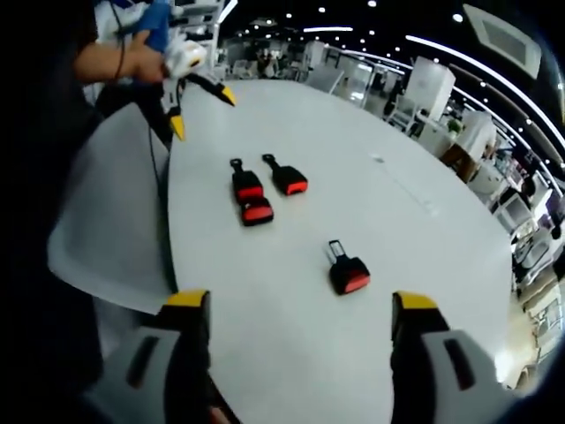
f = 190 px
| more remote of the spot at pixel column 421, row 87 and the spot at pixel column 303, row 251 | spot at pixel column 421, row 87 |
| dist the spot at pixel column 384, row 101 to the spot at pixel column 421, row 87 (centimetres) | 114.4 |
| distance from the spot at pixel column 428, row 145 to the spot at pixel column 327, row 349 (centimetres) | 332.9 |
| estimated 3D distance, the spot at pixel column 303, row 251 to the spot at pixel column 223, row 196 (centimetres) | 18.2 |
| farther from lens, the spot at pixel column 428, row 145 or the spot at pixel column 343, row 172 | spot at pixel column 428, row 145 |
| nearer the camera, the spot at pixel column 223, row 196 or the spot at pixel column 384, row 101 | spot at pixel column 223, row 196 |
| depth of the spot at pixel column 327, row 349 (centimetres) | 19.1 |
